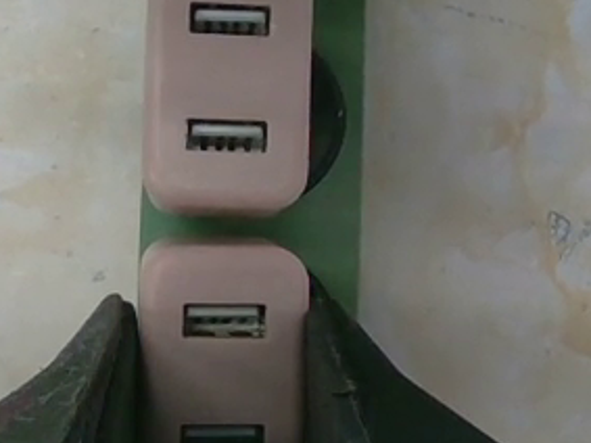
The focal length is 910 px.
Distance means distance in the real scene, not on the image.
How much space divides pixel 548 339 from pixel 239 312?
0.368 ft

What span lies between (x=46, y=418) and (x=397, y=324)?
13.3 cm

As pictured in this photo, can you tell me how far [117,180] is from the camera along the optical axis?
0.211 m

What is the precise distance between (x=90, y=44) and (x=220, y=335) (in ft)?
0.340

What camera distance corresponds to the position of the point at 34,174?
0.209 m

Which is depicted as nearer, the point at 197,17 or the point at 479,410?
the point at 197,17

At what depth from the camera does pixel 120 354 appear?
0.126 m

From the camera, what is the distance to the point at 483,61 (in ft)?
0.725

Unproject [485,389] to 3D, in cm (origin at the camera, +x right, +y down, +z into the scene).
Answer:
(4.5, 4.0, 22.0)

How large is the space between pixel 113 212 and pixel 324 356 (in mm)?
101

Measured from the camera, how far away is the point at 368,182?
0.714ft

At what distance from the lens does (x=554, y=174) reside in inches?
8.76

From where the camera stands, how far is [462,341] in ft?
0.721

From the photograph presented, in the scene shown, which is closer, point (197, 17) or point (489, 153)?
point (197, 17)

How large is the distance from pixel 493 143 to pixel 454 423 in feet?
0.444

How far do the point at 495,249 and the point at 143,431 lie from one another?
0.116m

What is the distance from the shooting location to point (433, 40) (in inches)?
8.66

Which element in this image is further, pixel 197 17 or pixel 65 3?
pixel 65 3

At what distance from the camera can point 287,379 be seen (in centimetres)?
13.5

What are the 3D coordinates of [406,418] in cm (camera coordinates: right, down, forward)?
(1.2, 2.1, 9.7)

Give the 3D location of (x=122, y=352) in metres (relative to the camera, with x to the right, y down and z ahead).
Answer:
(-0.025, 0.019, 0.129)
